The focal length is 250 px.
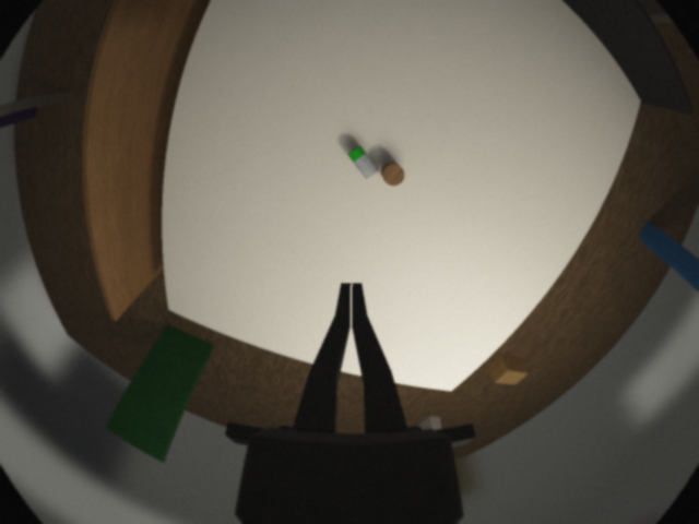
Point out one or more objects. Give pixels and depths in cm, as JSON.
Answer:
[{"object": "battery", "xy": [363, 162], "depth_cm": 36.7}, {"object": "cylinder", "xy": [392, 174], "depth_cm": 37.3}]

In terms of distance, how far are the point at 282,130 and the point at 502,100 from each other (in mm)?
385

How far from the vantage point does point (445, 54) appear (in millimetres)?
285

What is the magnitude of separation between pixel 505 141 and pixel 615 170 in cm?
37.6

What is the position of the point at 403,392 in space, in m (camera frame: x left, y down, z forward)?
(-0.546, 1.318, 2.260)

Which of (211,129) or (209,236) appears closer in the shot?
(211,129)

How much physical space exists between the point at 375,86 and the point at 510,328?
0.669 m

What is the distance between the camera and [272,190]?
0.420 metres

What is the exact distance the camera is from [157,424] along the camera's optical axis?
46.17 inches

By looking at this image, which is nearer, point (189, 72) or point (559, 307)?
point (189, 72)

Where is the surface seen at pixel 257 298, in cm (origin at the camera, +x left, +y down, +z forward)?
(21.3, 8.4, 54.9)

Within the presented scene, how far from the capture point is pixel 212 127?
356 millimetres

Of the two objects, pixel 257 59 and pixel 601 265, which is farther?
pixel 601 265

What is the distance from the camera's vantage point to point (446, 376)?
0.695 m

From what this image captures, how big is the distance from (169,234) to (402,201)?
505mm

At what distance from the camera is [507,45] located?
0.256 m

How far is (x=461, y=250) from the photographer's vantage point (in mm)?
469

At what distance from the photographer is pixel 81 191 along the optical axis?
1207 millimetres
